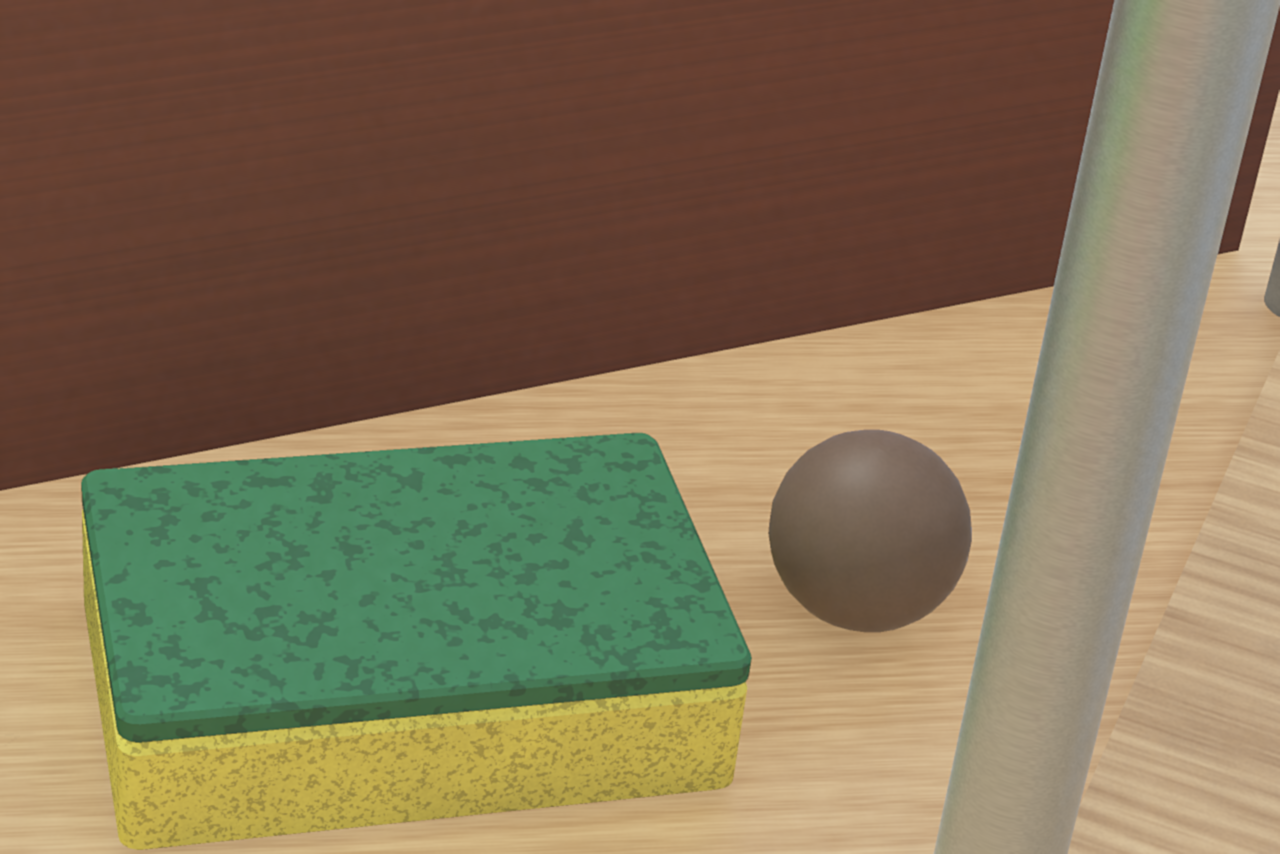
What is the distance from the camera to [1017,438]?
61.2 cm

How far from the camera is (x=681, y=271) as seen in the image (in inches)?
24.04

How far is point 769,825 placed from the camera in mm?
501

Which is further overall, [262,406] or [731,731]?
[262,406]

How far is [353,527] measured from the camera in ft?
1.674

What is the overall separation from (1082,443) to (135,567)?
0.206 m

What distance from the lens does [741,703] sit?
495mm

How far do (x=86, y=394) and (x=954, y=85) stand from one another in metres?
0.203

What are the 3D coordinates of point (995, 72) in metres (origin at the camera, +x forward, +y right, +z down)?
(0.620, 0.079, -0.079)

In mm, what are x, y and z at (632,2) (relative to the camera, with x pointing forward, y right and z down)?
(564, -2, -86)

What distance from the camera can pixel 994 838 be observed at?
0.389 metres

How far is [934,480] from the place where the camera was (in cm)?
53.1

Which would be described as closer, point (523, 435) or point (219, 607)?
point (219, 607)

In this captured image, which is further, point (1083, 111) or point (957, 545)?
point (1083, 111)

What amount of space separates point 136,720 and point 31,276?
0.370ft

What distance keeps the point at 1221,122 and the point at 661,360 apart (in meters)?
0.306

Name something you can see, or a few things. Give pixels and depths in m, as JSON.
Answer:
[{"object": "ball", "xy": [870, 530], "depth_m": 0.525}]

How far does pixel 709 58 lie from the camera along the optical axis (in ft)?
1.907
